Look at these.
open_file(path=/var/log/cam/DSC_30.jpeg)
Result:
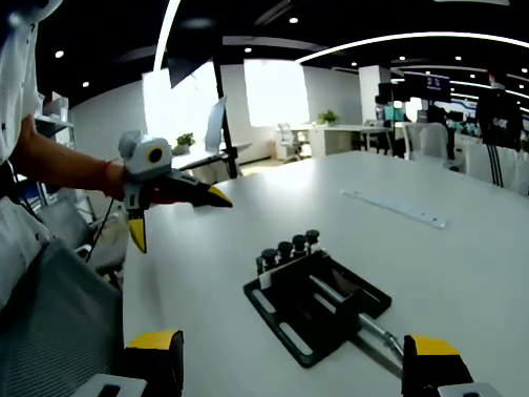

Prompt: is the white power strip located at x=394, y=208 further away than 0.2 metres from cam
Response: Yep.

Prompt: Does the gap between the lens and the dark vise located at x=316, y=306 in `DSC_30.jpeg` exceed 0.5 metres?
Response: Nope.

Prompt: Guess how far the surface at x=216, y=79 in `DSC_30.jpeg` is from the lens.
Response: 0.998 metres from the camera.

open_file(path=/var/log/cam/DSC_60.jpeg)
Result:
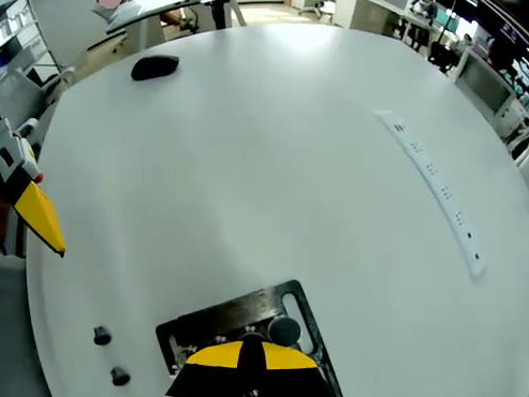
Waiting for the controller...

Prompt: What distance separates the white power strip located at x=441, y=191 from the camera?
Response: It's 0.268 metres away.

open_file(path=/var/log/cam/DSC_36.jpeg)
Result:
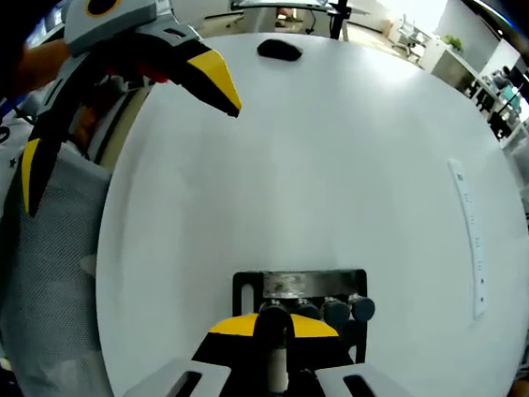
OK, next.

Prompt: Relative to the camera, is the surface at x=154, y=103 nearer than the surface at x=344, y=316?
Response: Nope.

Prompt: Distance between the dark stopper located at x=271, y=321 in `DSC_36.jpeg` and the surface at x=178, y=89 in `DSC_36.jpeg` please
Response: About 0.383 metres, straight-line.

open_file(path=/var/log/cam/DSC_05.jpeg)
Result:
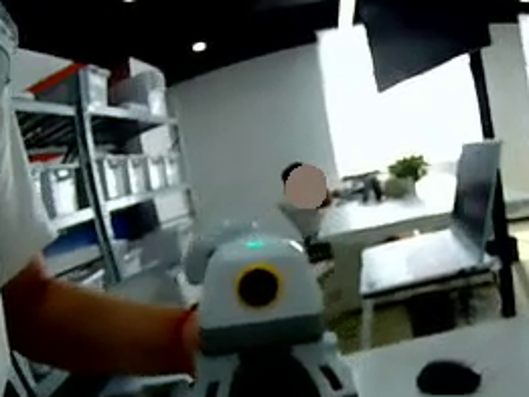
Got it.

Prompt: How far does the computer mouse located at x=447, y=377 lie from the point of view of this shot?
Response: The computer mouse located at x=447, y=377 sits about 0.532 metres away.

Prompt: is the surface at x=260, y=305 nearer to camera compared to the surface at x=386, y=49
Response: Yep.

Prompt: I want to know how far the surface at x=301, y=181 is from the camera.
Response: Roughly 3.526 metres from the viewpoint.

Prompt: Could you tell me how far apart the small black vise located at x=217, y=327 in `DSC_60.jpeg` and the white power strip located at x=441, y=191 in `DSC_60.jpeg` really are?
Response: About 0.344 metres, straight-line.

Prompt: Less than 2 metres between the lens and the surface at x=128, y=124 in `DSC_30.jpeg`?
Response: Nope.

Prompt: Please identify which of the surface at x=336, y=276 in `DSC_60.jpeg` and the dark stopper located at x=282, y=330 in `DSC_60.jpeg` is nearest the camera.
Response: Looks like the dark stopper located at x=282, y=330 in `DSC_60.jpeg`.

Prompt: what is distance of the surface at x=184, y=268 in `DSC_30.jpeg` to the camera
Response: Maybe 0.366 metres.

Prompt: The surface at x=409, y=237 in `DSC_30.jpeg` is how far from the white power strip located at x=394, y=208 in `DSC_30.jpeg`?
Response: roughly 0.132 metres

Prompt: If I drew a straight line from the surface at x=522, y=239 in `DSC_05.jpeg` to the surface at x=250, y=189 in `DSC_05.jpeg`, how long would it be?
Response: That's roughly 2.766 metres.

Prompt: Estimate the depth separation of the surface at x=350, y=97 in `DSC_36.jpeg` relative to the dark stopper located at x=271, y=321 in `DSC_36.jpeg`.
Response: About 0.190 metres further away.

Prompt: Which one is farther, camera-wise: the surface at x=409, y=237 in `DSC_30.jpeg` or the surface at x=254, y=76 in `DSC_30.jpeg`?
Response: The more distant is the surface at x=254, y=76 in `DSC_30.jpeg`.

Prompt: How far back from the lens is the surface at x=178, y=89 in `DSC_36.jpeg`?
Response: The surface at x=178, y=89 in `DSC_36.jpeg` sits about 0.307 metres away.

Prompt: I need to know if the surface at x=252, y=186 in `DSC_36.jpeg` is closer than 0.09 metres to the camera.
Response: Nope.

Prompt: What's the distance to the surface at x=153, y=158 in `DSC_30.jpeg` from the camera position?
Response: It's 0.290 metres away.

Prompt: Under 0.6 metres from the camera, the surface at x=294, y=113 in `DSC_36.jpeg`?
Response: Yep.

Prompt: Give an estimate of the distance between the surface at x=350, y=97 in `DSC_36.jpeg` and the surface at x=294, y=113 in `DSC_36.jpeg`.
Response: 0.120 metres

